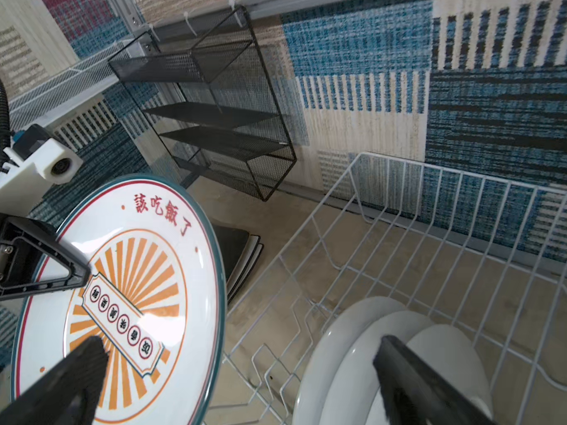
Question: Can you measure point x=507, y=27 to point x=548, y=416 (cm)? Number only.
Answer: 38.3

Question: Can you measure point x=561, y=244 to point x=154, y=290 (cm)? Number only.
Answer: 54.0

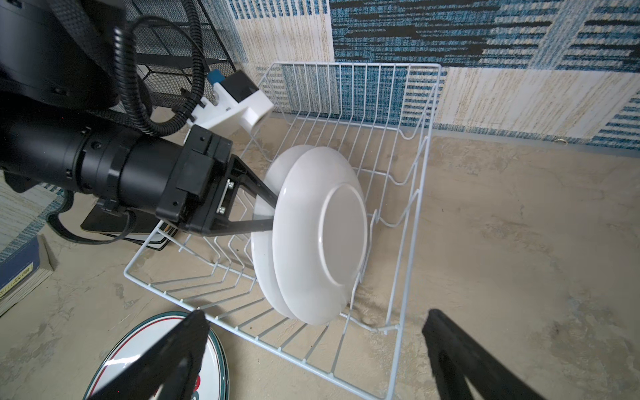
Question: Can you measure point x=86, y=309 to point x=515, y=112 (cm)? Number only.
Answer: 83.4

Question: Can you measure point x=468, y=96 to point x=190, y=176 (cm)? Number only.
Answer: 48.1

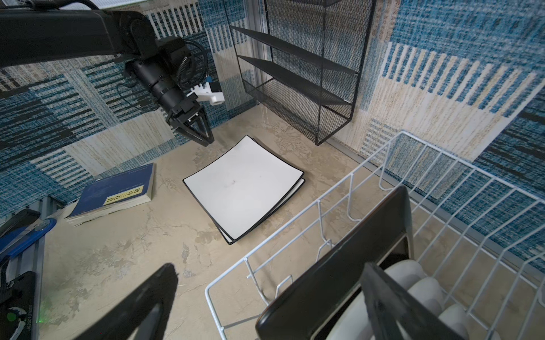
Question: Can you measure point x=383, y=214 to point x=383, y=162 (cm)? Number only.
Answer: 35.1

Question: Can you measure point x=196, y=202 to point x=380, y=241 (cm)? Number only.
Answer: 40.6

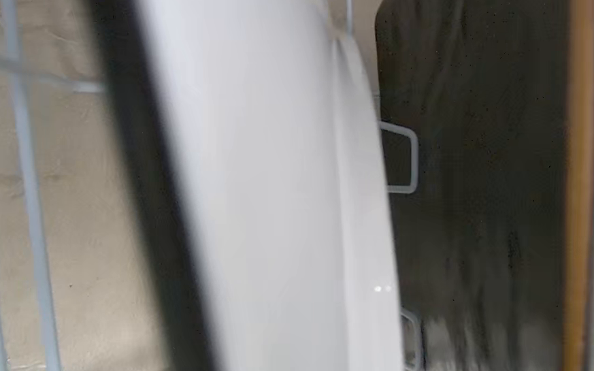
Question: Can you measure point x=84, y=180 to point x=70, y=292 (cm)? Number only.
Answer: 4.9

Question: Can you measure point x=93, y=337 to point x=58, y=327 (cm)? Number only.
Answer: 1.5

